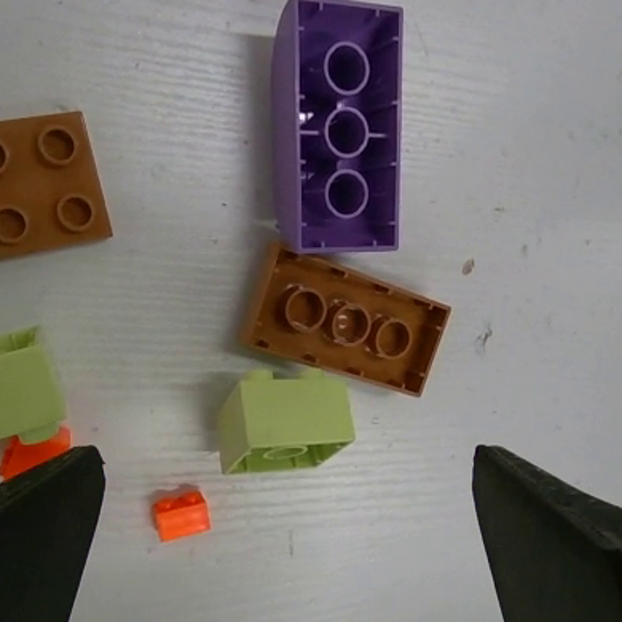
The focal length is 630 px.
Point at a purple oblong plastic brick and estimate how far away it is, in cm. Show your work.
Location: (337, 62)
Edge pixels: (275, 126), (399, 126)
Apparent span = 399 - 275 = 124 px
True span ≈ 3.4 cm
Depth = focal length * true span / apparent span = 630 * 3.4 / 124 = 17.3 cm
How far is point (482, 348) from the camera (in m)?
0.227
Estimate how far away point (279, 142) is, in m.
0.171
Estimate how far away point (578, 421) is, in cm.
25.4
